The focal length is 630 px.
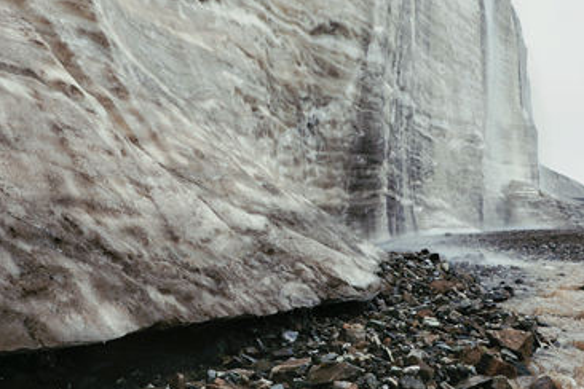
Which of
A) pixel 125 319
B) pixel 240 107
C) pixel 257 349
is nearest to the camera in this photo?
pixel 125 319

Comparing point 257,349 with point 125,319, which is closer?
point 125,319

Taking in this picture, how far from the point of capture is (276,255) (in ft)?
22.3

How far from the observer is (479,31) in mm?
32052

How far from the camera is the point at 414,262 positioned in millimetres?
11694

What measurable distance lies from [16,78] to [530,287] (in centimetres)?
960

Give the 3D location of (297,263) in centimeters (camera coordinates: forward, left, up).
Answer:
(695, -6, -78)

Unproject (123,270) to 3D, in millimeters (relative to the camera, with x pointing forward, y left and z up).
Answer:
(4853, 1327, -599)

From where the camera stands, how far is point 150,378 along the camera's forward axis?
4855 millimetres

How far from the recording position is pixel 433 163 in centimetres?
2519

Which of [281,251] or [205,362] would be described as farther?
[281,251]

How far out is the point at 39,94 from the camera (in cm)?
504

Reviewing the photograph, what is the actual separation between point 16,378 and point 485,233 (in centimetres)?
2684

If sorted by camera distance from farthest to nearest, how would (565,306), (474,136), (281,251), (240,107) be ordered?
(474,136) > (240,107) > (565,306) > (281,251)

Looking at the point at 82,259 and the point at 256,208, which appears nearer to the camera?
the point at 82,259

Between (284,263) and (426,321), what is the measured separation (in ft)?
5.95

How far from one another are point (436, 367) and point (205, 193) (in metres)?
2.84

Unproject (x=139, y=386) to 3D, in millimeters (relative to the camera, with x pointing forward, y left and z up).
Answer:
(4716, 1170, -1474)

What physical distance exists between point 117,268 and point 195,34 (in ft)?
21.5

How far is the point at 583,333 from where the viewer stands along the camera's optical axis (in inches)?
300

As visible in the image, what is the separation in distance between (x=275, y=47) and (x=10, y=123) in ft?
29.7

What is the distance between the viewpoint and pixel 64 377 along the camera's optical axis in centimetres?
435

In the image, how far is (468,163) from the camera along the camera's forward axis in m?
28.9
